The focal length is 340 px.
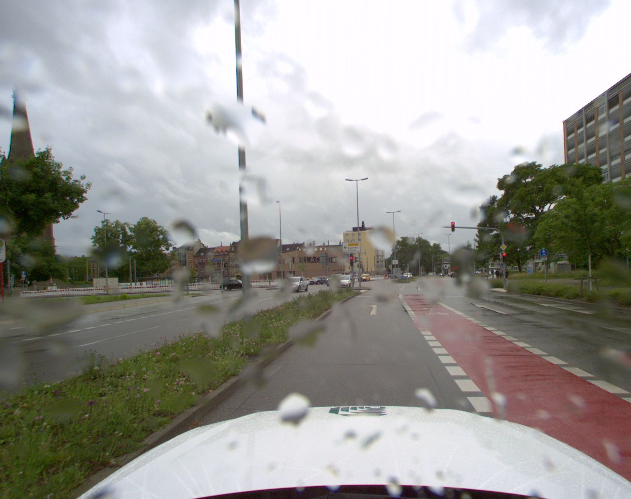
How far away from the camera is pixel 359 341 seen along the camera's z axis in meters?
7.72

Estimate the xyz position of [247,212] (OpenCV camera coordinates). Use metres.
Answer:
(-1.58, -0.85, 8.59)

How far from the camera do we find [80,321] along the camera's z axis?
622 inches

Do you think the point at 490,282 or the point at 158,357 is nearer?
the point at 158,357

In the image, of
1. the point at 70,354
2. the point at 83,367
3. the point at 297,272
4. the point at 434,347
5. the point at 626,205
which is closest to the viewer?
the point at 83,367

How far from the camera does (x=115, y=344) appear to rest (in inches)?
354

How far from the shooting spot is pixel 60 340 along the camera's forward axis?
1056 cm

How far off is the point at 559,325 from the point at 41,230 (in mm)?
29395

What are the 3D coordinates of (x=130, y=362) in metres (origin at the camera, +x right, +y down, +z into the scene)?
(-2.66, 1.65, 5.26)

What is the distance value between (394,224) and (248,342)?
54840 mm

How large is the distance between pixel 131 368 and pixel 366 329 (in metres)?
5.88

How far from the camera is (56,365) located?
682cm

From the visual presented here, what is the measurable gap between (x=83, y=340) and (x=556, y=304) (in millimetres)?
17991

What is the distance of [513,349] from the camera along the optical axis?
6.25 metres

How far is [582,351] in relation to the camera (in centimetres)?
589

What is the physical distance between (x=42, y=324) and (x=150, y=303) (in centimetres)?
720

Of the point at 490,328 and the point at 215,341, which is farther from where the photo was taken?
the point at 490,328

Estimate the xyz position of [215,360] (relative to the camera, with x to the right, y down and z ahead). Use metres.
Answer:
(-1.36, 1.53, 4.88)

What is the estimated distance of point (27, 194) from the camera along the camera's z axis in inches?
893

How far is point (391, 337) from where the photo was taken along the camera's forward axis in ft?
26.0

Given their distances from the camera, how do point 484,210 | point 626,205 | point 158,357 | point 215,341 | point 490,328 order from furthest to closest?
point 484,210 → point 626,205 → point 490,328 → point 215,341 → point 158,357

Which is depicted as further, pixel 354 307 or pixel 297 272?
pixel 297 272

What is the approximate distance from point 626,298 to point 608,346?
8.33m
